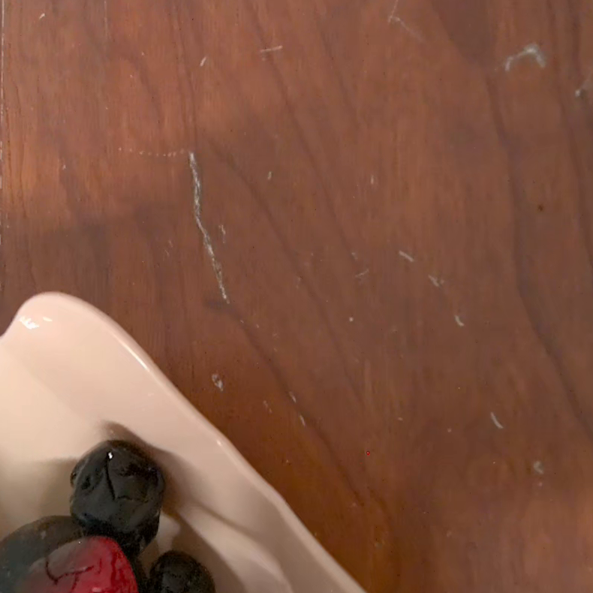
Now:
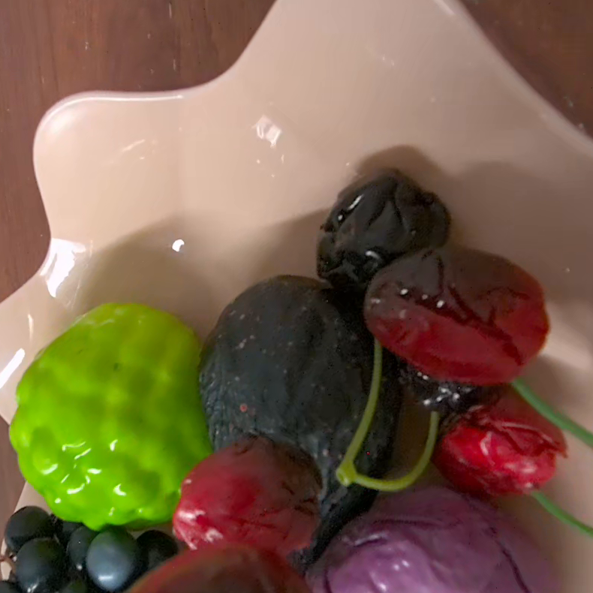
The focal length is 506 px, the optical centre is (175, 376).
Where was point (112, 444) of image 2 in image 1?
out of view
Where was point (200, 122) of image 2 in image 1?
out of view
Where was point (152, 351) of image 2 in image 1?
out of view
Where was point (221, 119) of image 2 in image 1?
out of view
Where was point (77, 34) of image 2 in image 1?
out of view
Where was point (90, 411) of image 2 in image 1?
out of view
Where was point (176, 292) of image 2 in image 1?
out of view
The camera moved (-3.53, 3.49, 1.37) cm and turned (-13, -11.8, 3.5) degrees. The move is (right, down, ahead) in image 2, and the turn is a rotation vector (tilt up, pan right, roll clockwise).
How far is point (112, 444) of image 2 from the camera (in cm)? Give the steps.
Match in image 1: out of view, so can't triangulate
Depth ≈ 15.2 cm
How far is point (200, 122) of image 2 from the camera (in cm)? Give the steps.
Match in image 1: out of view, so can't triangulate
Depth ≈ 14.9 cm
